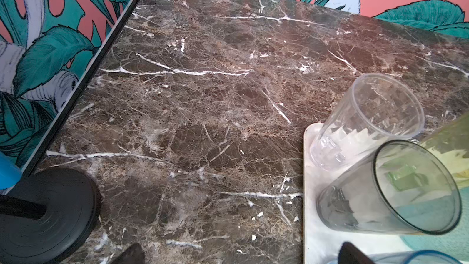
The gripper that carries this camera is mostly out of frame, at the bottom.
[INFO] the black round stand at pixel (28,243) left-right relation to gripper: left
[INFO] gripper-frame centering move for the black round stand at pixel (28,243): 9.7 inches to the left / 4.6 inches down
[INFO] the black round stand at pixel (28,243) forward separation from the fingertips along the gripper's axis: 3.6 inches
